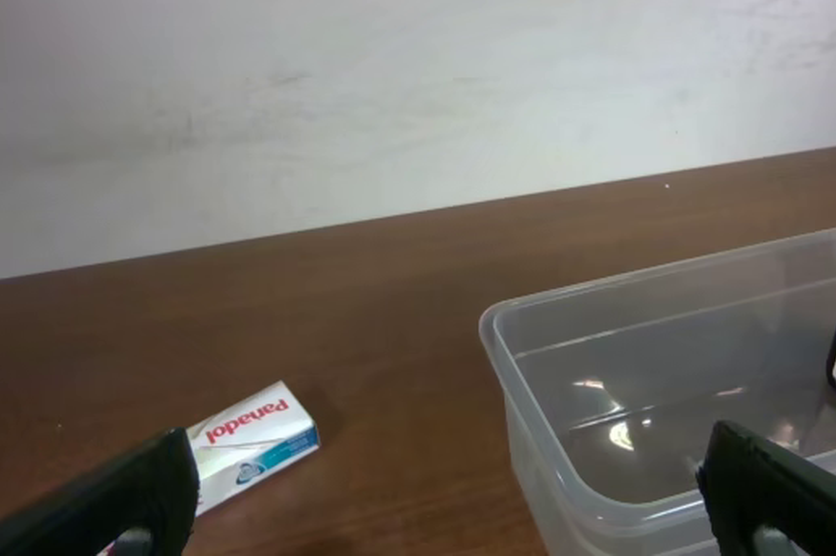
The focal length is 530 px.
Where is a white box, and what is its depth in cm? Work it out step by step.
Location: (261, 435)
Edges: (224, 411), (261, 479)
Size in the image = √((261 − 224)² + (479 − 411)²) = 77 px
True size ≈ 4.6 cm
Depth = focal length × true size ÷ size in the image = 530 × 4.6 ÷ 77 = 31.7 cm
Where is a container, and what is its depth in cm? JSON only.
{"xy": [649, 353], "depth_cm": 30.1}
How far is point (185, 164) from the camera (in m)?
0.553
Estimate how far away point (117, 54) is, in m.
0.497
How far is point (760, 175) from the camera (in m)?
0.631
